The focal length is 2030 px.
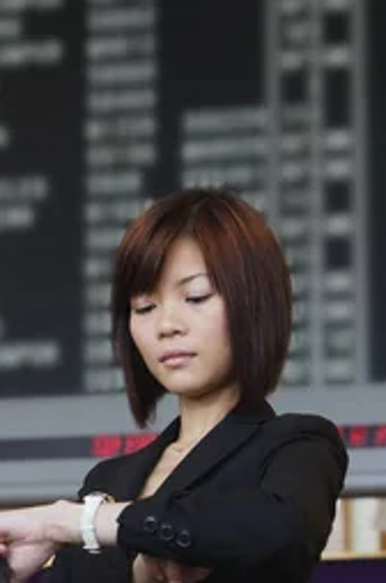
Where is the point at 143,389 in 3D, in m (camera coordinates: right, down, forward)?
(-0.05, 0.10, 2.06)

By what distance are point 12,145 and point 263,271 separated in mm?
2579

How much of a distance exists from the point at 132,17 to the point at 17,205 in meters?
0.49

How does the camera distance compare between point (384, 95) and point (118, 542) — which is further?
point (384, 95)

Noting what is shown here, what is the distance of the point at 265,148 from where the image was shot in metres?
4.29

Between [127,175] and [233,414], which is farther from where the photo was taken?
[127,175]

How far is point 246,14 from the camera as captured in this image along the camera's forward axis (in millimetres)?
4378

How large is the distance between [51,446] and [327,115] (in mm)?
908

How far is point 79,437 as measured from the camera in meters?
4.25

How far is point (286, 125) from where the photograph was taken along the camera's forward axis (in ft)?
14.1

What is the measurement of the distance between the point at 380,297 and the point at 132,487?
225 cm

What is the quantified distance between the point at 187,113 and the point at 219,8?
250 mm

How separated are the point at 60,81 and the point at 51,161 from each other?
0.61ft

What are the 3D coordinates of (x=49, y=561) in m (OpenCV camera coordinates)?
(-0.14, 0.26, 1.96)

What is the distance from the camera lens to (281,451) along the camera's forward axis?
1.90 m

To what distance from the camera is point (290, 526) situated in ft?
5.80

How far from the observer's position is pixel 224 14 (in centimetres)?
440

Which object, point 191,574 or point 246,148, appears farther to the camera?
point 246,148

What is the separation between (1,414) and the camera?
4.29m

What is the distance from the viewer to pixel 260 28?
14.3 ft

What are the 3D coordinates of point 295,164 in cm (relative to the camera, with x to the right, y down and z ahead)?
(21, -27, 427)
